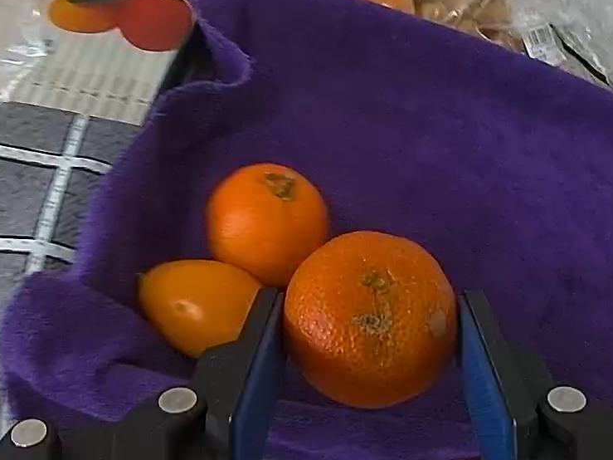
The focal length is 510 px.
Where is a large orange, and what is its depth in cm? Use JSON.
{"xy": [371, 310], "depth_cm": 10.4}
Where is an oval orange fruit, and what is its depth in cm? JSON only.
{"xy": [196, 302], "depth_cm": 13.9}
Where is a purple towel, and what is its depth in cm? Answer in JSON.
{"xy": [542, 186], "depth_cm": 26.4}
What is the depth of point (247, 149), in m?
0.21
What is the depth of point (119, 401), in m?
0.11
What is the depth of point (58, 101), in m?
0.20
